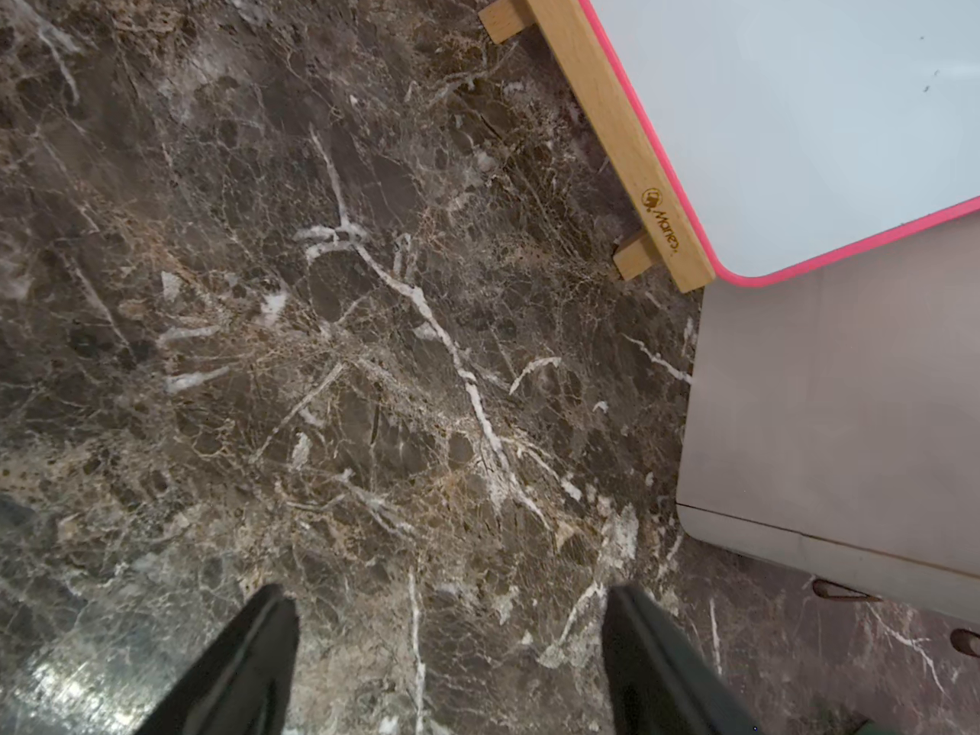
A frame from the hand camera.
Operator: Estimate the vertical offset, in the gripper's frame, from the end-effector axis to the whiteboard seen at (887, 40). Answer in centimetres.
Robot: 8.9 centimetres up
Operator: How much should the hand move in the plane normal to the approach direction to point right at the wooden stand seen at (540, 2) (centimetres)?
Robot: 4.4 centimetres right, then 10.5 centimetres up
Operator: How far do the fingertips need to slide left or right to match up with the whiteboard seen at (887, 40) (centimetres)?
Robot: 18.9 centimetres right
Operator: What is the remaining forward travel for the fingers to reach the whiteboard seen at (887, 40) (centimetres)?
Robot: around 18.5 centimetres
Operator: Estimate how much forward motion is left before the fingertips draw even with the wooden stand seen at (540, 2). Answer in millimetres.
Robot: around 222 millimetres
